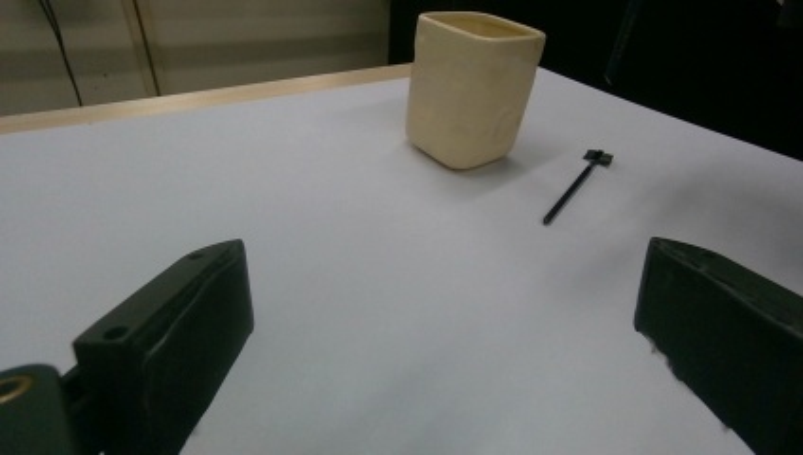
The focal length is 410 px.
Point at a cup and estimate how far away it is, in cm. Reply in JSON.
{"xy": [472, 90], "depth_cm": 30.7}
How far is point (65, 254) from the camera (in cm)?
22.7
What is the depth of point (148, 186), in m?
0.286
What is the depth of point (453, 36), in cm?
29.7
